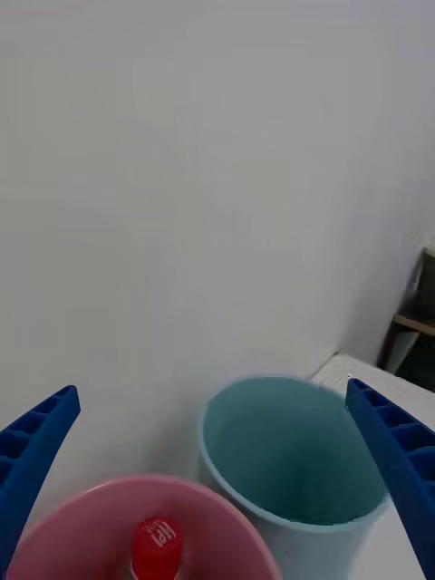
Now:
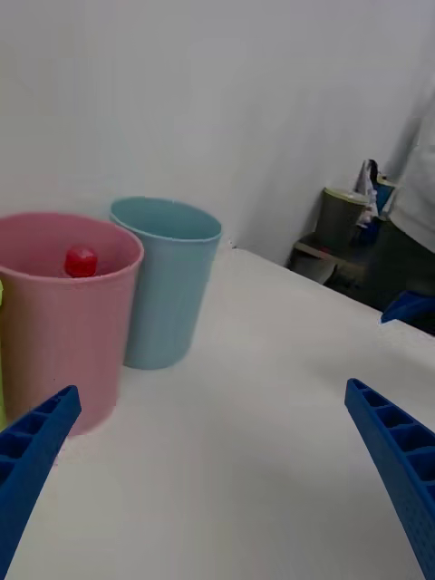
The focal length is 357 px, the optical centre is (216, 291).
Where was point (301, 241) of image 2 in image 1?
[401, 313]
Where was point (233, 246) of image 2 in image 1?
[335, 353]
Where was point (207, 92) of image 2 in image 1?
[313, 194]
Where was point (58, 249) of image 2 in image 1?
[120, 527]
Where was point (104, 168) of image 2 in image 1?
[183, 338]
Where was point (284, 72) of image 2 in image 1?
[395, 140]
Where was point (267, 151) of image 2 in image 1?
[373, 235]
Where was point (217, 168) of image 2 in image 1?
[321, 276]
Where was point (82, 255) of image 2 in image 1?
[159, 538]
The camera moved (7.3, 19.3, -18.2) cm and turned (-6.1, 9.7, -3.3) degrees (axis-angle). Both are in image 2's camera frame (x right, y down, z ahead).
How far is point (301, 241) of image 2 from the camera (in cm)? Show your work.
Same point in image 1: (401, 313)
Lens distortion: small
Without the rotation = (401, 313) rotated by (6.1, -9.7, 3.3) degrees = (329, 283)
Disparity in y = 283 - 241 = 42 px
Pixels from centre = 283 - 291 = -8 px
Depth = (focal length × move down - pixels from centre × move ahead) / disparity = (357 × 19.3 - (-8) × (-18.2)) / 42 = (6890.1 - 145.6) / 42 = 6744.5 / 42 = 160.6 cm
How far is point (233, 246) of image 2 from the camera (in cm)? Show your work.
Same point in image 1: (335, 353)
Lens distortion: small
Without the rotation = (335, 353) rotated by (6.1, -9.7, 3.3) degrees = (267, 317)
Disparity in y = 317 - 246 = 71 px
Pixels from centre = 317 - 291 = 26 px
Depth = (focal length × move down - pixels from centre × move ahead) / disparity = (357 × 19.3 - 26 × (-18.2)) / 71 = (6890.1 - (-473.2)) / 71 = 7363.3 / 71 = 103.7 cm
